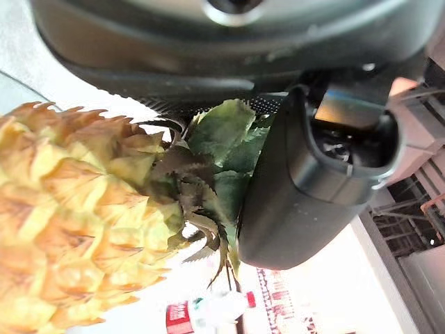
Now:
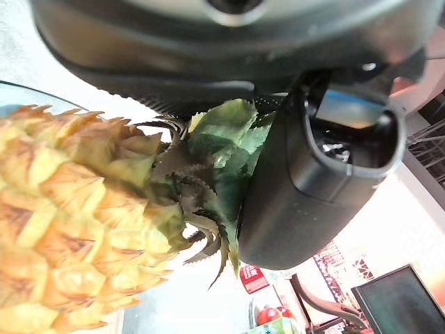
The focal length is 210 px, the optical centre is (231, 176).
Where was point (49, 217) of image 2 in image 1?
moved
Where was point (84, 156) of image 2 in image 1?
moved
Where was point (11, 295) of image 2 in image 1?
moved
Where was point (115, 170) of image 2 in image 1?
moved
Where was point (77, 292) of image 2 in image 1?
moved
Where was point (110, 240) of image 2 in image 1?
moved
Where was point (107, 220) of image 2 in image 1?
moved
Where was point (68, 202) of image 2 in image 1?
moved
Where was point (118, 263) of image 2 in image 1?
moved
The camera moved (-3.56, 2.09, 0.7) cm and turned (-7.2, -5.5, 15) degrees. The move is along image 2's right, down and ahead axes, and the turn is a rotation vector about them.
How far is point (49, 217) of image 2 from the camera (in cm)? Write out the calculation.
Same point in image 1: it moved, so can't triangulate
Depth by eye ≈ 7.3 cm
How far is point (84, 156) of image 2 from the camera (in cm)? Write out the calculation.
Same point in image 1: it moved, so can't triangulate
Depth by eye ≈ 8.1 cm
